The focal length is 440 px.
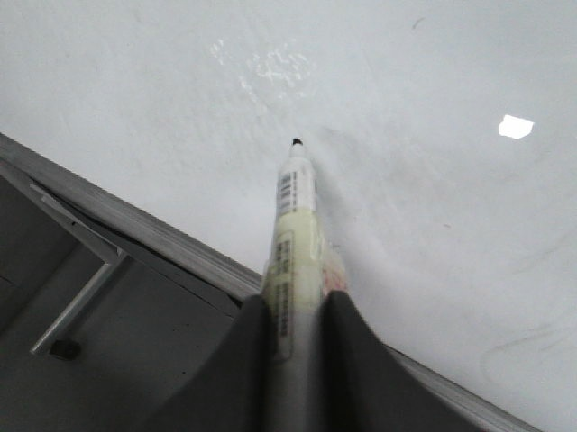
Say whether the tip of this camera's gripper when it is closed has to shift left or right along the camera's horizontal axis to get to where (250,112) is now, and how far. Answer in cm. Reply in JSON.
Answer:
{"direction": "left", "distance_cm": 2.2}

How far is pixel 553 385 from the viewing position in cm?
18.0

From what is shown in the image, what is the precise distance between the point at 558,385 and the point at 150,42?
0.255 m

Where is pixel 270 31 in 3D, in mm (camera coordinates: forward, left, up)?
(205, 10, 81)

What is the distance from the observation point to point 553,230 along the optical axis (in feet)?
0.545

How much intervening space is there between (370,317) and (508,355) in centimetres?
6.1

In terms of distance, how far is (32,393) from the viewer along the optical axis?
111.6 cm

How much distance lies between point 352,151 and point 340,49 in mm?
44

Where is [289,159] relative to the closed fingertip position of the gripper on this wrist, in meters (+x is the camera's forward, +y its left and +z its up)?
(0.051, 0.002, 0.050)

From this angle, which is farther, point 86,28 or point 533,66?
point 86,28

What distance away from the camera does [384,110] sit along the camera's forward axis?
0.187 metres

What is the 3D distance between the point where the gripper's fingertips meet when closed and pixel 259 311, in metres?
0.020

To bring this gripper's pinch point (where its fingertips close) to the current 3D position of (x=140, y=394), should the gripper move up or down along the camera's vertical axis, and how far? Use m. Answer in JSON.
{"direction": "down", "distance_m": 0.420}

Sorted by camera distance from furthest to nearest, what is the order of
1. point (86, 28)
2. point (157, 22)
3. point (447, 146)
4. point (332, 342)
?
point (86, 28) > point (157, 22) > point (447, 146) > point (332, 342)

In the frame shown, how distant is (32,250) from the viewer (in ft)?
3.966

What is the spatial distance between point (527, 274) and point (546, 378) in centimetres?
4.5

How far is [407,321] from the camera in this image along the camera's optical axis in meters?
0.207

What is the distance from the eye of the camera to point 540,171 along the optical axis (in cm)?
16.3

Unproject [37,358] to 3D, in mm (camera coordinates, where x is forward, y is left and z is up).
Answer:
(1169, 669, -400)

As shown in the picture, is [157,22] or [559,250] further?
[157,22]

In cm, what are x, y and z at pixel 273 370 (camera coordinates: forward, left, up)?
(9.2, 0.4, -3.4)

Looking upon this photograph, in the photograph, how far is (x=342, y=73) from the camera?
193mm

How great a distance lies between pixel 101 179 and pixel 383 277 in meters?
0.199

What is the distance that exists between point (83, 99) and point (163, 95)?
7.1 centimetres

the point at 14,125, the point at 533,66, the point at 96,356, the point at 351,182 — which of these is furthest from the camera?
the point at 96,356

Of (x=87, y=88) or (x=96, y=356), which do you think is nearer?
(x=87, y=88)

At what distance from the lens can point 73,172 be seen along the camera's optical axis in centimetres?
31.1
